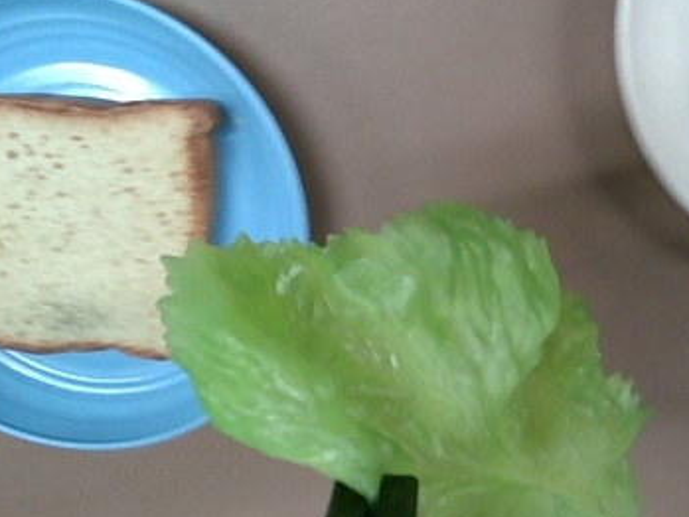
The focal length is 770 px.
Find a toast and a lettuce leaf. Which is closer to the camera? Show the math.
Toast: at (26, 214), depth ≈ 31.4 cm
Lettuce leaf: at (421, 346), depth ≈ 15.2 cm
Depths: 15.2 < 31.4
Answer: lettuce leaf
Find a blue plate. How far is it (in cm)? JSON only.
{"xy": [44, 36], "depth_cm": 31.1}
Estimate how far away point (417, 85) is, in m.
0.322
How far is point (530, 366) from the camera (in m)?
0.154
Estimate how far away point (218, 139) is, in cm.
32.0
